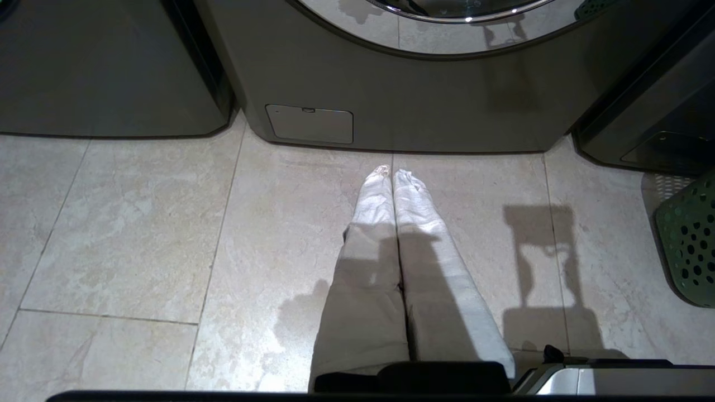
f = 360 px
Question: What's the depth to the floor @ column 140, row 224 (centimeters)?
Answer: 73.0cm

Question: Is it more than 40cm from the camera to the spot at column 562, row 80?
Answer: yes

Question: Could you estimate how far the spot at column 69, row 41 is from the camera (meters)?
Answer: 0.542m

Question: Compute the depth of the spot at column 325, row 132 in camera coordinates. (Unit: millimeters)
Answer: 724mm

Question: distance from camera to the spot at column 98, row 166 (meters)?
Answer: 0.774m

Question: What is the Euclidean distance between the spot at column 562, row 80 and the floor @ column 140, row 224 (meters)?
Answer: 0.800m

